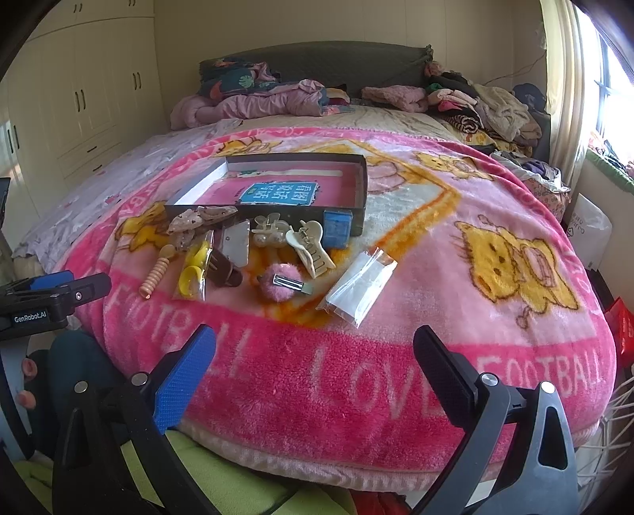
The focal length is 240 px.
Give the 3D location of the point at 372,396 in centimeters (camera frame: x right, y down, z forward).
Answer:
(4.6, 10.9, 16.9)

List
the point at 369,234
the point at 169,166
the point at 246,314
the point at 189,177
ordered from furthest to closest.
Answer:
the point at 169,166 > the point at 189,177 > the point at 369,234 > the point at 246,314

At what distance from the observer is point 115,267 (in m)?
0.27

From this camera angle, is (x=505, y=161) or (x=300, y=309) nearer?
(x=300, y=309)

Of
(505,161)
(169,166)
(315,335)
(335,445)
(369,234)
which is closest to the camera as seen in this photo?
(335,445)

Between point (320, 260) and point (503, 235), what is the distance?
0.30 metres

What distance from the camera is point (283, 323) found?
222mm

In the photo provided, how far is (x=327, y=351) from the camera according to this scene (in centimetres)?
19.7

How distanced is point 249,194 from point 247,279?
0.623ft

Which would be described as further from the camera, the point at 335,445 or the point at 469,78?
the point at 469,78

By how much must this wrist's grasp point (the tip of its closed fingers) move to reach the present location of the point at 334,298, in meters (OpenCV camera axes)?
(0.016, -0.002, 0.090)

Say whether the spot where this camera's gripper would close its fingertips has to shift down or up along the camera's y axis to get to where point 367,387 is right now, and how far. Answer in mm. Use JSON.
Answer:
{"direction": "down", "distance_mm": 66}

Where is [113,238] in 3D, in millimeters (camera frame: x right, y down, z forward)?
(-376, -41, 338)

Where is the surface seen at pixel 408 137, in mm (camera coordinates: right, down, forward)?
(328, -432, 733)

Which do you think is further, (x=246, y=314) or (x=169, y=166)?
(x=169, y=166)

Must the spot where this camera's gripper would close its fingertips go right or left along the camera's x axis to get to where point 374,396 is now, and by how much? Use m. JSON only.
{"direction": "right", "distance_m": 0.047}

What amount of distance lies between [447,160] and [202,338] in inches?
27.37

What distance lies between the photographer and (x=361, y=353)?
0.19 m

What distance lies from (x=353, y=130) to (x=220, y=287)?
76.0 cm

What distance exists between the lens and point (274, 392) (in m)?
0.18

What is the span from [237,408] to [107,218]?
539mm

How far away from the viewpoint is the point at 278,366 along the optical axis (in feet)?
0.63

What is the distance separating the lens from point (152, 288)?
25.1 centimetres

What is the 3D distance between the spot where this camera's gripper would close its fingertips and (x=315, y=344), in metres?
0.08

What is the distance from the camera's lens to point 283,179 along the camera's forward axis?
0.45 metres

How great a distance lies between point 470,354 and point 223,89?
1.74 metres

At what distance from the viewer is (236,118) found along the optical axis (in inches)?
46.26
